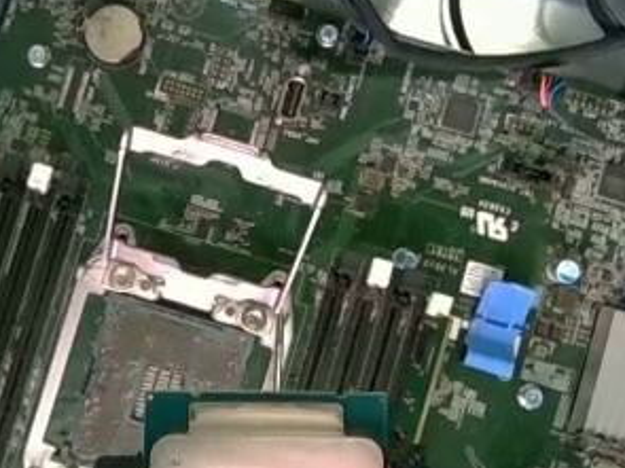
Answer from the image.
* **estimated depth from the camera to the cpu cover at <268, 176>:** 28.9 cm
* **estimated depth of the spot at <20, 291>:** 27.9 cm
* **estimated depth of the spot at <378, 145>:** 29.3 cm
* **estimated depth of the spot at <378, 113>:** 29.3 cm
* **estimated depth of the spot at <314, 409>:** 16.3 cm
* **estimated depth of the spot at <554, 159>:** 30.0 cm
